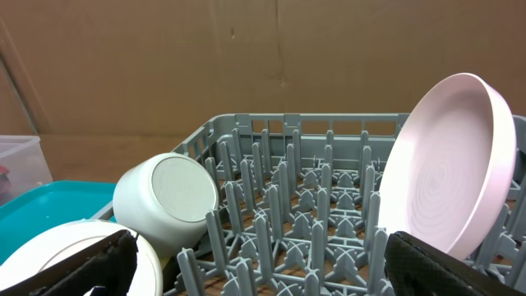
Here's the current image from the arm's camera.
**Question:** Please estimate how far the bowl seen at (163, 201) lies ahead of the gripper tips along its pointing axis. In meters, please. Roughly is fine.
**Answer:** 0.15 m

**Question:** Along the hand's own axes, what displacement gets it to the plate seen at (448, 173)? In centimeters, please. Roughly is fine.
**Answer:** right by 17 cm; down by 5 cm; forward by 14 cm

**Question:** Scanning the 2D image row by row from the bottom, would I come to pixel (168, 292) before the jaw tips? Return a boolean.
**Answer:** true

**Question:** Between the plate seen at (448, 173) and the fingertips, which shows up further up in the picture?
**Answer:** the plate seen at (448, 173)

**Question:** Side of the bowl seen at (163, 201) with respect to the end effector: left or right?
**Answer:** left

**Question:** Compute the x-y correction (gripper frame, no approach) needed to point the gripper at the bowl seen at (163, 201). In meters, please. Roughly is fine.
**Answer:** left by 0.10 m; down by 0.09 m

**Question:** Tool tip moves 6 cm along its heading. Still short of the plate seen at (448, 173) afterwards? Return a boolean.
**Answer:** true

